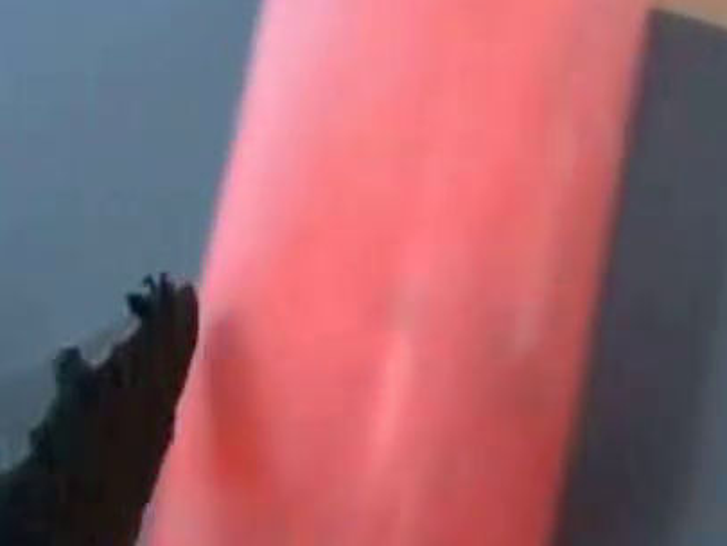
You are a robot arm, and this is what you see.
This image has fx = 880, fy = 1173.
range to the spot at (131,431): 11 cm.
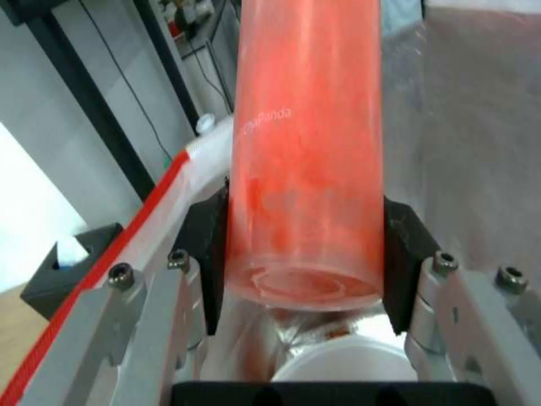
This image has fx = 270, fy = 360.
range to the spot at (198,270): 8 cm.
